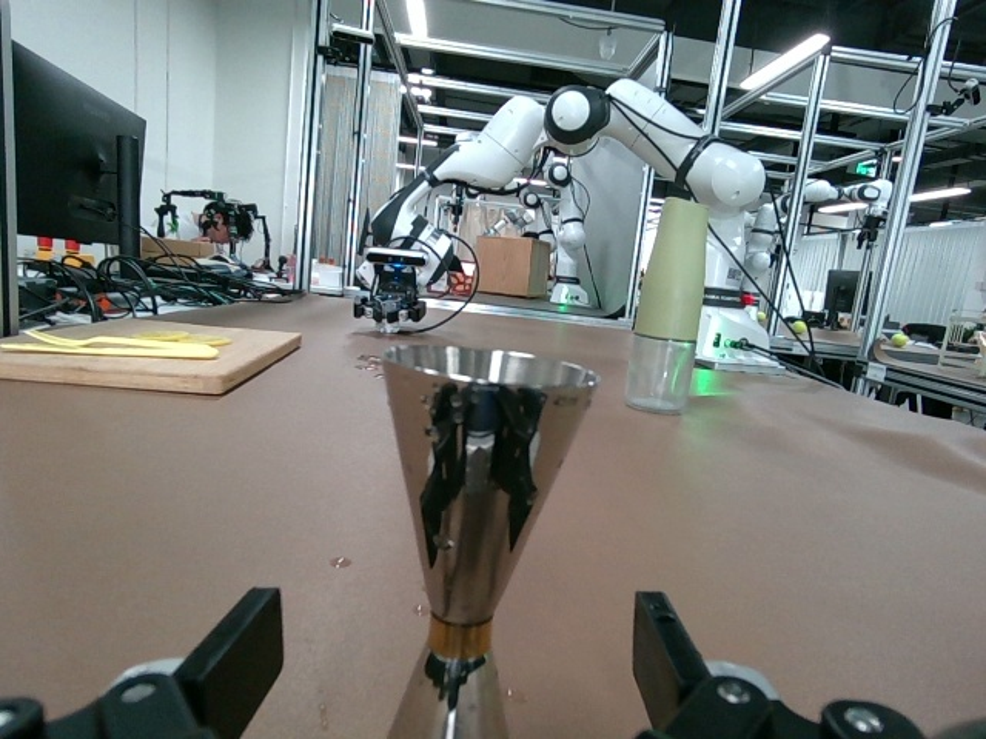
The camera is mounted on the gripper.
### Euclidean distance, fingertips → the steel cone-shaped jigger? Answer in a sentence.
The steel cone-shaped jigger is 3.0 inches away.

